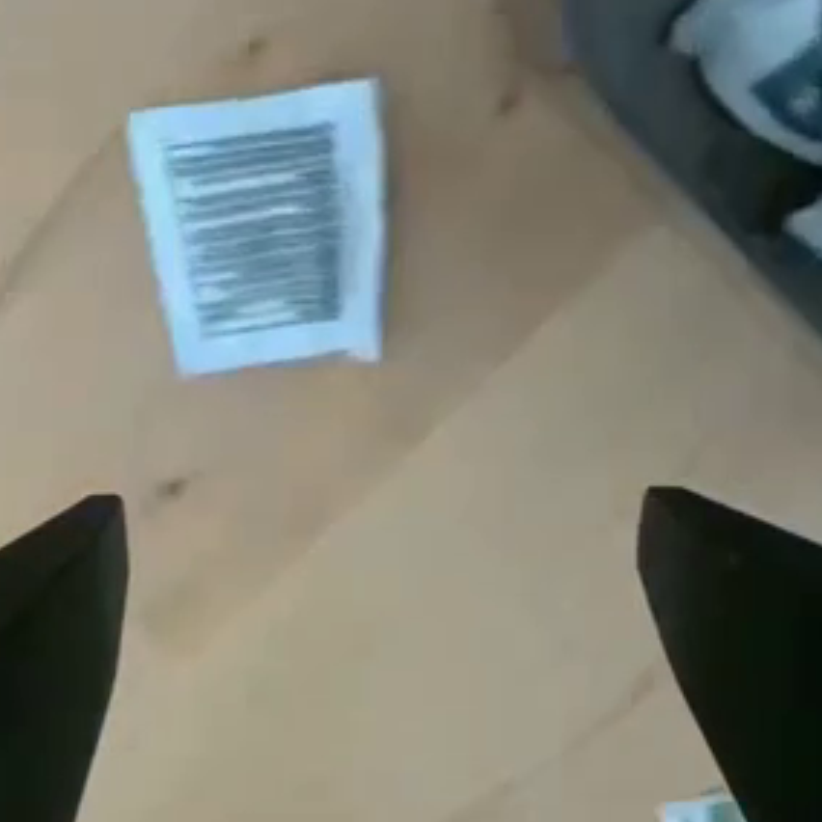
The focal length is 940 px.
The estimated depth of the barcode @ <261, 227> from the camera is 7.4 inches.
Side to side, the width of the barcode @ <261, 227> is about 1.3 inches.
